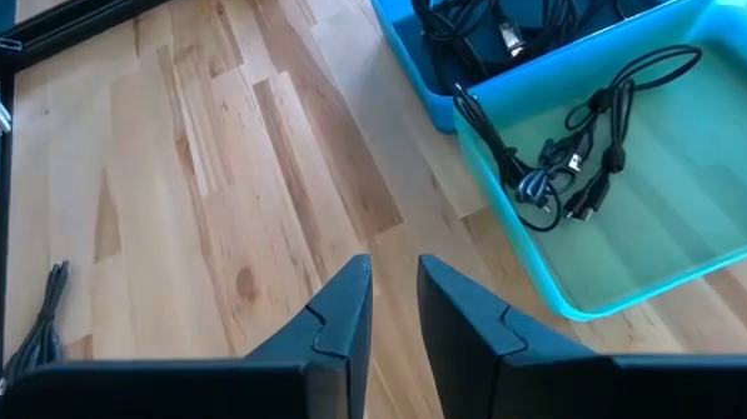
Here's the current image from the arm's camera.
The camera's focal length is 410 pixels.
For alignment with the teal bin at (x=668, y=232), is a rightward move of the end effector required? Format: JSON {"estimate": true}
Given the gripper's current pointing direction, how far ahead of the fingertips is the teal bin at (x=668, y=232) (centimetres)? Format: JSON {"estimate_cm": 18.9}
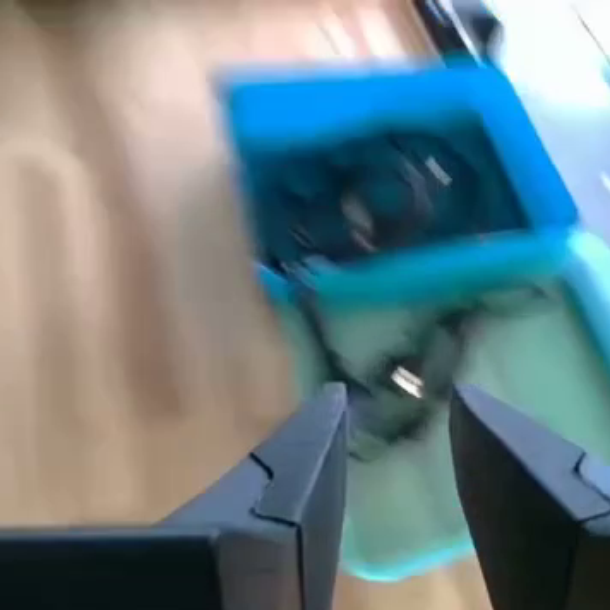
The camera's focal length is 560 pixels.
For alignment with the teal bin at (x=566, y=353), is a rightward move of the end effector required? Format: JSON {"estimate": true}
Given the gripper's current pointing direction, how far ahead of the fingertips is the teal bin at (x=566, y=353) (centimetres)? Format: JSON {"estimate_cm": 31.4}
